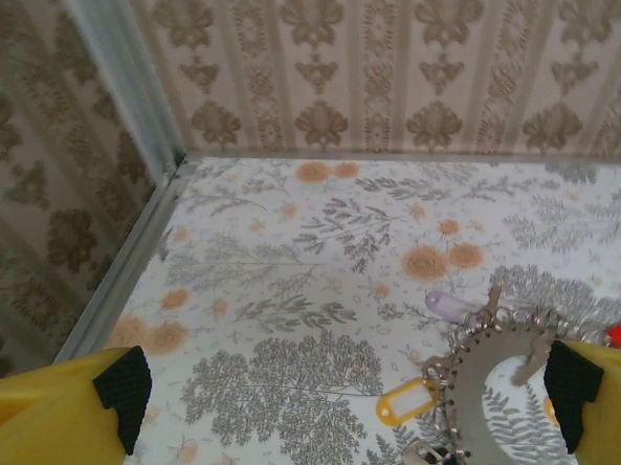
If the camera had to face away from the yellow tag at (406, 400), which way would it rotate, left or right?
Left.

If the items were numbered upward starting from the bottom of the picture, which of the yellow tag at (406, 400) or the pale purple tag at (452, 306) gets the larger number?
The pale purple tag.

